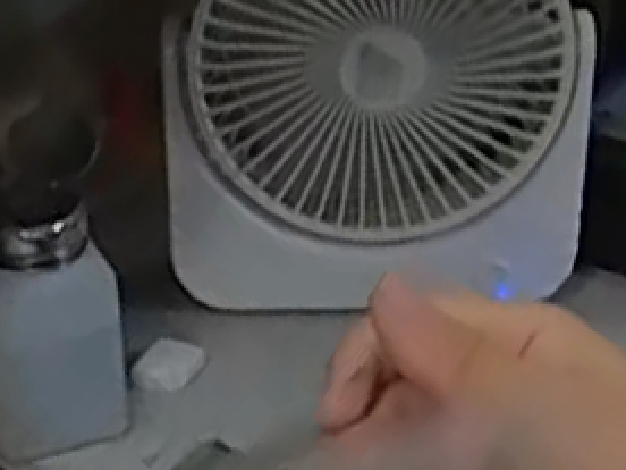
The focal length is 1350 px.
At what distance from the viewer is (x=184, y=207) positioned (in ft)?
2.03

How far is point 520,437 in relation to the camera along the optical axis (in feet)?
1.13

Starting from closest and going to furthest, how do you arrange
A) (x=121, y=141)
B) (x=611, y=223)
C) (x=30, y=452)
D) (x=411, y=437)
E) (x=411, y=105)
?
(x=411, y=437) → (x=30, y=452) → (x=411, y=105) → (x=611, y=223) → (x=121, y=141)

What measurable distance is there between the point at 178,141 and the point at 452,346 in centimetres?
28.3

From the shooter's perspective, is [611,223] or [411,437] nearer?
[411,437]

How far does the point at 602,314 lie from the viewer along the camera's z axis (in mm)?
658

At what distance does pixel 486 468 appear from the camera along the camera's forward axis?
35.2cm

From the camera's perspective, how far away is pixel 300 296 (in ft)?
2.06

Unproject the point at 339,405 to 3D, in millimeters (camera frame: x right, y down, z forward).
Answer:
(7, 46, 360)

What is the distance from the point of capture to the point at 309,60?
1.926 feet

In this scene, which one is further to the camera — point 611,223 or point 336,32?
point 611,223

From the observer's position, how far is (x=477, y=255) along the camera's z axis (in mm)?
627

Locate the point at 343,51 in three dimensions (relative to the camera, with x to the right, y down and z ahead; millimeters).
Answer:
(13, -79, 585)

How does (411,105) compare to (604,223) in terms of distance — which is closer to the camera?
(411,105)

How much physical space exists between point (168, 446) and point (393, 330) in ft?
0.74

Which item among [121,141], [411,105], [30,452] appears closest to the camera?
[30,452]

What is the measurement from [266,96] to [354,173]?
0.06 metres

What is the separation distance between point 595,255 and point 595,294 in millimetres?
23

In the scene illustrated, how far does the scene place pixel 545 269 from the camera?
2.047 feet

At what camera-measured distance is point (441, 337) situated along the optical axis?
1.152 feet

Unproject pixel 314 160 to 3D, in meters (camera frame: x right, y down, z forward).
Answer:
(0.001, -0.034, 0.619)

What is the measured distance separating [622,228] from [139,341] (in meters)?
0.25

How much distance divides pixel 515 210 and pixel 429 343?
0.28 meters
